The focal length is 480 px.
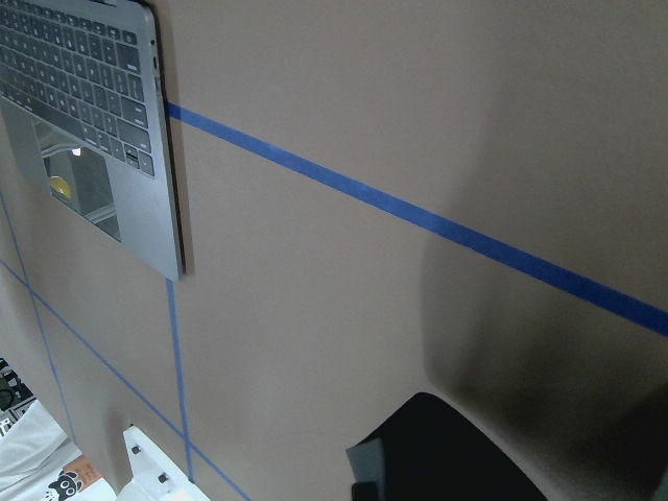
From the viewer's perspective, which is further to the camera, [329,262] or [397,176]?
[329,262]

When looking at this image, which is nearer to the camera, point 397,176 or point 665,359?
point 665,359

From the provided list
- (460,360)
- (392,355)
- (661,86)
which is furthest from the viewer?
(392,355)

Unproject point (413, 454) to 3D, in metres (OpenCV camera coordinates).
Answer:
(0.034, 0.089, 0.207)

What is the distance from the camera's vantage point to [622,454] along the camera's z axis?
21.3 cm

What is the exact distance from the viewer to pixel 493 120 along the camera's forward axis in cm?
19.4

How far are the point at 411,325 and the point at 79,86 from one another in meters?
0.326

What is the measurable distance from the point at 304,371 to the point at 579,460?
0.605ft

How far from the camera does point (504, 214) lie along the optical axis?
206mm

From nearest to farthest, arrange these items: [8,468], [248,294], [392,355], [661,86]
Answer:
[661,86], [392,355], [248,294], [8,468]

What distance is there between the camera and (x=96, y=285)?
0.556 m

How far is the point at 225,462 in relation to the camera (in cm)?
50.9

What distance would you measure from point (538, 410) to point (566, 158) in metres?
0.124

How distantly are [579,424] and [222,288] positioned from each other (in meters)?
0.260

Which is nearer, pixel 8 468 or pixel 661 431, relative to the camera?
pixel 661 431

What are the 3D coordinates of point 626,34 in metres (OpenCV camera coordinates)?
(0.095, -0.070, 0.156)

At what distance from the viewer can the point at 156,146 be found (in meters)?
0.347

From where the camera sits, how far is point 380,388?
0.991 ft

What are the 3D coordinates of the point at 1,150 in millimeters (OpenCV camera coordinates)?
(-413, -122, 595)

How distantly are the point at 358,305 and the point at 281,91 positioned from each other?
0.129m

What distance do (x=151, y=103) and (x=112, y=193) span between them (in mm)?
125

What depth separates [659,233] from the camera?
171 mm

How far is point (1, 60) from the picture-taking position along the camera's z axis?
47.3cm
